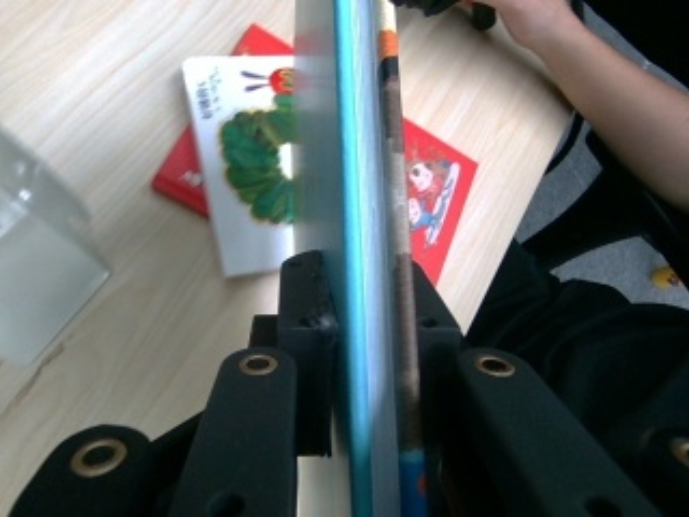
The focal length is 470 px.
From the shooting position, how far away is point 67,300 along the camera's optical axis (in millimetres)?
308

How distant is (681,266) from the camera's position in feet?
1.86

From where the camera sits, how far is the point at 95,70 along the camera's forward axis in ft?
1.15

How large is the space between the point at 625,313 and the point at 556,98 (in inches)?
9.65

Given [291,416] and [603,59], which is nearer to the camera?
[291,416]

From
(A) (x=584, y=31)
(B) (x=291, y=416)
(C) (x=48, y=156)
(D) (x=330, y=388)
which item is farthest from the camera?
(A) (x=584, y=31)

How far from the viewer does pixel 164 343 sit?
32.7cm

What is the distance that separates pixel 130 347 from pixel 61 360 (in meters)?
0.04

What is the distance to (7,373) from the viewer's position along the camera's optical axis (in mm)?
286

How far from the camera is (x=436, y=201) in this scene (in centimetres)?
43.2

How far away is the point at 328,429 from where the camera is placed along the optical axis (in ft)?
0.27

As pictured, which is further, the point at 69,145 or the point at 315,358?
the point at 69,145

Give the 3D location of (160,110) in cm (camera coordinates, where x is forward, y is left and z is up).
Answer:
(36.3, 14.8, 11.8)

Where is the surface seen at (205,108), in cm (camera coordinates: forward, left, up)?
(35.4, 10.8, 11.6)

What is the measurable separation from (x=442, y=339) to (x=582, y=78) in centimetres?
49.8

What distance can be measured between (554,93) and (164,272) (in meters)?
0.46

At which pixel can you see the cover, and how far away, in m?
(356, 162), 0.079 m

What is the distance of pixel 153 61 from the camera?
37.0 centimetres
